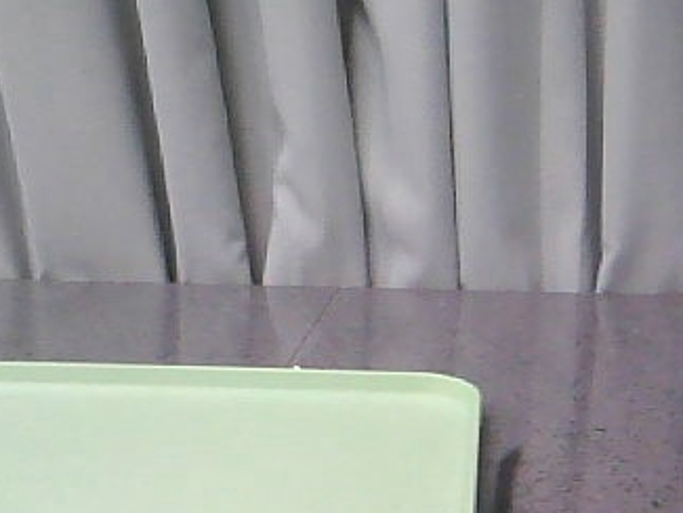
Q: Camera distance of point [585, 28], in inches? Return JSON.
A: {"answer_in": 28.4}
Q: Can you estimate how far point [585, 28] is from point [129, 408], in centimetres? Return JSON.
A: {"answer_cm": 41.1}
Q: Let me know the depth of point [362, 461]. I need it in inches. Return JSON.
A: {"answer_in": 17.8}
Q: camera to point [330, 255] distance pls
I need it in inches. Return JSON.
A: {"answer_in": 31.2}
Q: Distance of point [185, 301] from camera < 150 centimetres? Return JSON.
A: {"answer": true}
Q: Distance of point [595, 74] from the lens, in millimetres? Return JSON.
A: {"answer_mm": 728}
